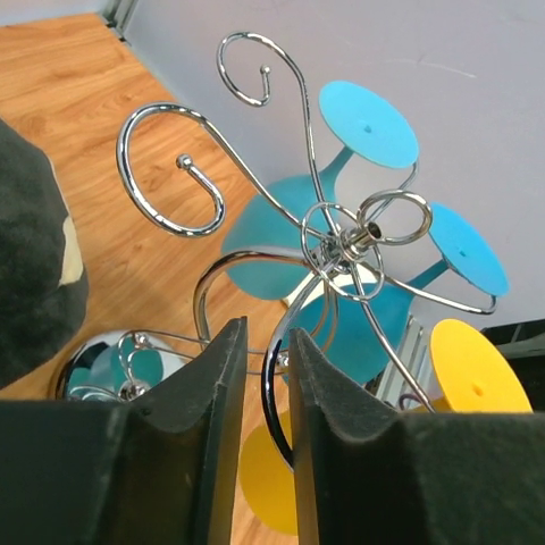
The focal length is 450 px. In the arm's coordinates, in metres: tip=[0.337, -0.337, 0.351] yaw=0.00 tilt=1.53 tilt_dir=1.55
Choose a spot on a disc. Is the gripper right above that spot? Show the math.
Disc: pixel (360, 118)
Going straight down, the gripper lands at: (52, 491)
Gap right in the picture ≈ 0.066 m
Gap up in the picture ≈ 0.178 m
Picture right, in the arm's axes = (cos(yaw), sin(yaw)) = (cos(0.00), sin(0.00)) = (1.000, 0.000)
Picture up, in the arm's axes = (-sin(yaw), cos(yaw)) = (0.000, 1.000)
Move = gap right * picture right + gap up * picture up = 0.066 * (1.000, 0.000) + 0.178 * (0.000, 1.000) = (0.066, 0.178) m
Target = tip + move = (0.337, -0.337) + (0.066, 0.178) = (0.403, -0.159) m
Length of the move = sqrt(0.066^2 + 0.178^2) = 0.190 m
Lined up (within 0.02 m)? 0.190 >= 0.02, so no
